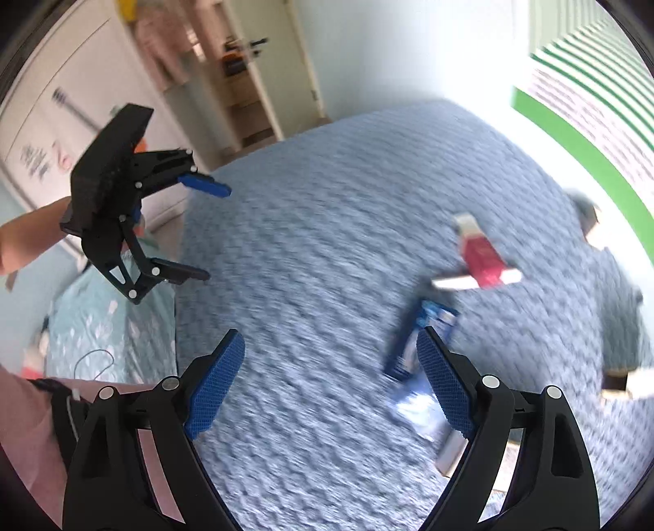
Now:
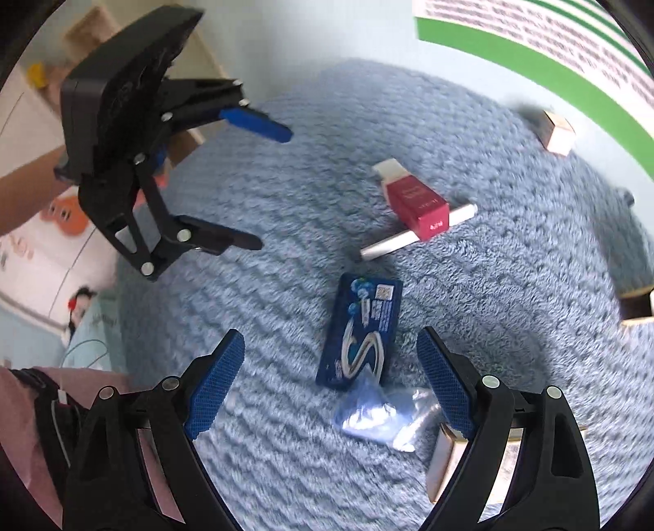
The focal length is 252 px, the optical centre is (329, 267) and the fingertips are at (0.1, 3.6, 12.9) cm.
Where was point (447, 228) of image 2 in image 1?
[497, 282]
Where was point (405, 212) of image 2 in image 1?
[473, 262]
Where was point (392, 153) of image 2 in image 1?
[469, 208]
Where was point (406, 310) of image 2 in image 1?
[455, 334]
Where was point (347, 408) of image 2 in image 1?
[402, 395]
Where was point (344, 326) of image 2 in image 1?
[409, 333]
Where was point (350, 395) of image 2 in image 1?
[408, 384]
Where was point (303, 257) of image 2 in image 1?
[386, 272]
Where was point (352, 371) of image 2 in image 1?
[415, 369]
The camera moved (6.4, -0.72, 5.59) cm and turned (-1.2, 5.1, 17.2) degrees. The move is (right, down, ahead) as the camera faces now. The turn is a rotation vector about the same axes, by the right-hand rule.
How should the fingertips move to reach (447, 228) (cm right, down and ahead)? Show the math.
Match in image 1: (497, 282)
Lens distortion: too large to triangulate
Depth ≈ 18.6 cm
Right of the camera ≈ 9.6 cm
Down from the camera ≈ -3.2 cm
Offset = (right, down, depth) - fingertips = (9.6, -3.2, 18.6) - (0.1, 3.6, 12.9) = (9.5, -6.8, 5.7) cm
Between the fingers? no
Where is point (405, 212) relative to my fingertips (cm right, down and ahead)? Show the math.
Match in image 1: (473, 262)
Lens distortion: too large to triangulate
Depth ≈ 19.6 cm
Right of the camera ≈ 6.2 cm
Down from the camera ≈ -4.5 cm
Offset = (right, down, depth) - fingertips = (6.2, -4.5, 19.6) - (0.1, 3.6, 12.9) = (6.1, -8.1, 6.7) cm
Between the fingers? no
